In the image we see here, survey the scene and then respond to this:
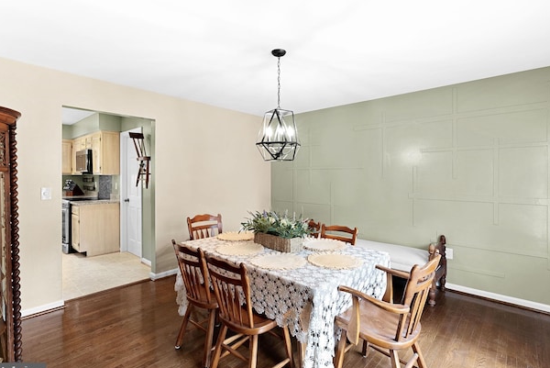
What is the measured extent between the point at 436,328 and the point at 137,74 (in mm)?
3904

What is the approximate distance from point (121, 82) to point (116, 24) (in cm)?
138

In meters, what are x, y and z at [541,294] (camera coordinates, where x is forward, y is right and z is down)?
(2.98, 2.73, 1.13)

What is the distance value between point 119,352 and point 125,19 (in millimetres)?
2486

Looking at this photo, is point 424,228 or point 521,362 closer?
point 521,362

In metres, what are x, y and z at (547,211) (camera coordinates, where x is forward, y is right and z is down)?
(2.94, 2.76, 0.28)

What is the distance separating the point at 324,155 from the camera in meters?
4.68

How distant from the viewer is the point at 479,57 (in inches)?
108

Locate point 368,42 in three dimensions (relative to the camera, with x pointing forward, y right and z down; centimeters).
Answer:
(245, 78, -118)

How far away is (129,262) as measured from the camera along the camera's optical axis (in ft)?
14.9

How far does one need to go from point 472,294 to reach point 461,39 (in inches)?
108

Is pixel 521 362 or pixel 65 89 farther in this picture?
pixel 65 89

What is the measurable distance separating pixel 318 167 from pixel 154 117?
253 cm

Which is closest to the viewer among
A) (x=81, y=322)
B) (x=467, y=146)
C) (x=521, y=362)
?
(x=521, y=362)

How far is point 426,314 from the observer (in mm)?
2939

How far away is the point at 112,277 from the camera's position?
3.90 metres

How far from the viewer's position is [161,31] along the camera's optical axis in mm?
2268

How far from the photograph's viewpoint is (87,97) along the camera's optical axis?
322cm

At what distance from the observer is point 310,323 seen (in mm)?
1701

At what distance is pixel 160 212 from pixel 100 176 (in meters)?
2.67

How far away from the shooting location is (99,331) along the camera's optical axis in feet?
8.42

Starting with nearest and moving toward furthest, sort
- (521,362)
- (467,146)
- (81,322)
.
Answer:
(521,362)
(81,322)
(467,146)

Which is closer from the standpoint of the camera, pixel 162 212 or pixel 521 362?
pixel 521 362
